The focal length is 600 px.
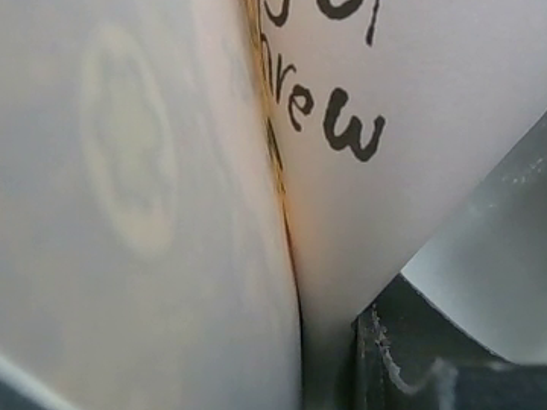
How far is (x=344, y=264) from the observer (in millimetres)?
102

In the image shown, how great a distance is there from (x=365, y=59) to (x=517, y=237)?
14.6 cm

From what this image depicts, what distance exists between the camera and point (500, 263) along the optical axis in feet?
0.718

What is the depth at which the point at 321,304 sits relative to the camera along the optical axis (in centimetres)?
9.5

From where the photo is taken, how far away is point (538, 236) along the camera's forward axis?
0.670 feet

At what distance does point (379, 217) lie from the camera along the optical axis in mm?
99

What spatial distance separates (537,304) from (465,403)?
19.3cm

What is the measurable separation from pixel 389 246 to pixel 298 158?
21 millimetres

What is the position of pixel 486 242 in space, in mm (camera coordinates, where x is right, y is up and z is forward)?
(82, -15, 224)

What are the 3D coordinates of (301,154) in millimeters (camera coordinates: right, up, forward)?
(5, 9, 100)

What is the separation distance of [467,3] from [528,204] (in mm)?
138

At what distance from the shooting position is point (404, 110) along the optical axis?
94mm

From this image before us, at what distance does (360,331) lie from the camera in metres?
0.087

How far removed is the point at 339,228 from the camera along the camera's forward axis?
0.330 feet

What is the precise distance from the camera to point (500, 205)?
8.60 inches

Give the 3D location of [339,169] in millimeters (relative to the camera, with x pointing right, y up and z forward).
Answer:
(11, 6, 98)
